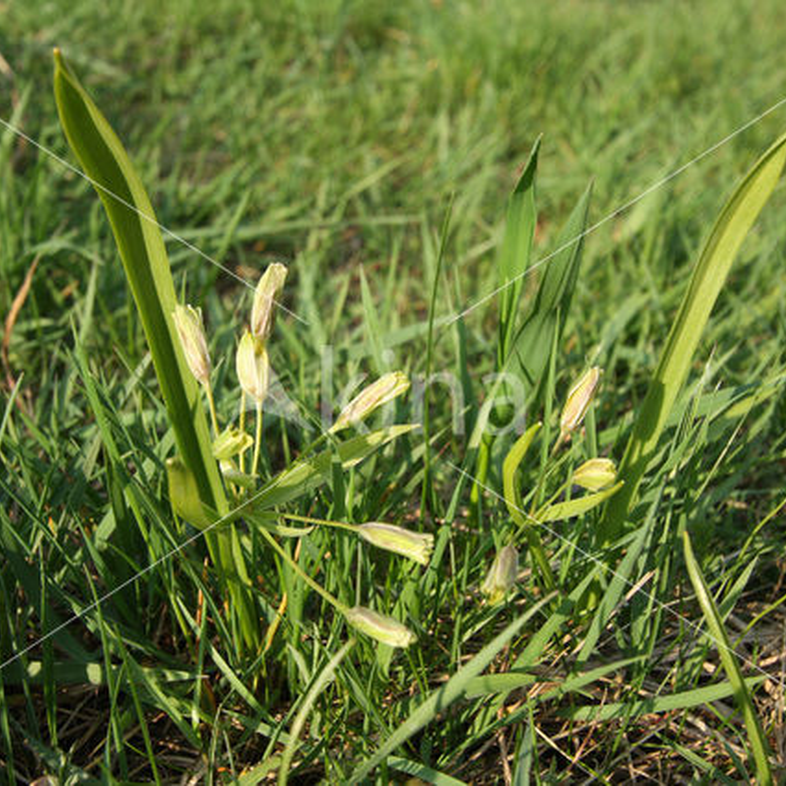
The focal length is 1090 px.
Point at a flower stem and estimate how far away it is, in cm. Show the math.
Position in the image: (303, 574)
Edges: (261, 530), (344, 613)
Size in the image = sqrt((344 - 261)**2 + (613 - 530)**2) = 117 px
Actual size ~ 2.6 cm
Distance = focal length * actual size / size in the image = 1090 * 2.6 / 117 = 24.2 cm
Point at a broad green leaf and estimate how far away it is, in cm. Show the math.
Position in the image: (154, 316)
Edges: (59, 56), (253, 648)
Size in the image = sqrt((253 - 59)**2 + (648 - 56)**2) = 623 px
Actual size ~ 13.6 cm
Distance = focal length * actual size / size in the image = 1090 * 13.6 / 623 = 23.8 cm
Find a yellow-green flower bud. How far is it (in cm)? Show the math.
Position in the image: (373, 399)
Edges: (329, 430), (406, 375)
Size in the image = sqrt((406 - 329)**2 + (430 - 375)**2) = 95 px
Actual size ~ 2.3 cm
Distance = focal length * actual size / size in the image = 1090 * 2.3 / 95 = 26.4 cm
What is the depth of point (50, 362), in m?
0.41
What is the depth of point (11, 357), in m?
0.41
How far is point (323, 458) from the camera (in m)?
0.27
